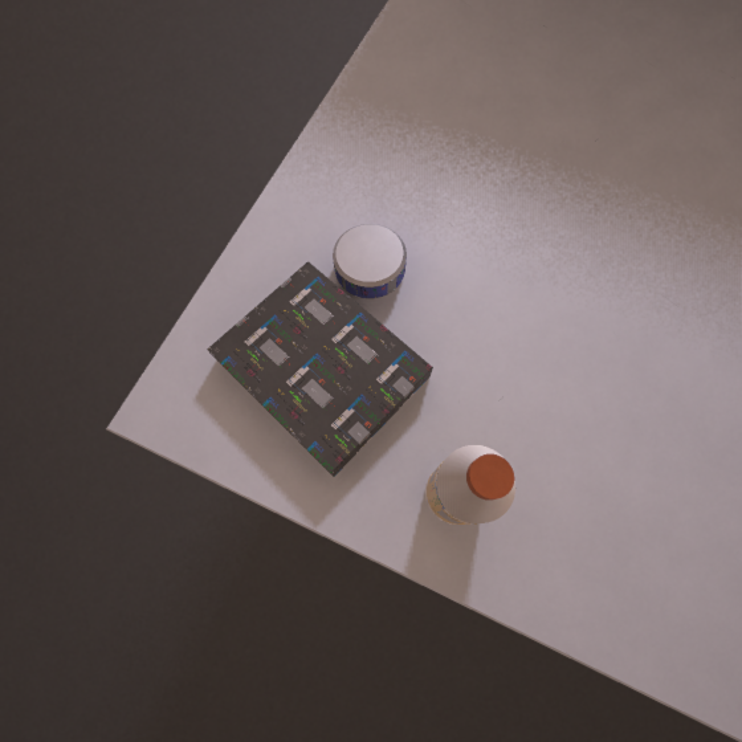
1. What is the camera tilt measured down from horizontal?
70 degrees
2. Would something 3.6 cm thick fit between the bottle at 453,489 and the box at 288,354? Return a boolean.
true
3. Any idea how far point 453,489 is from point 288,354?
22.9 cm
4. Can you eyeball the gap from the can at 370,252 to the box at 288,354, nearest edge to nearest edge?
1.2 cm
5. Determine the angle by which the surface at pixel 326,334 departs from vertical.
90 degrees
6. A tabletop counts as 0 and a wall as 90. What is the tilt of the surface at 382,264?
0 degrees
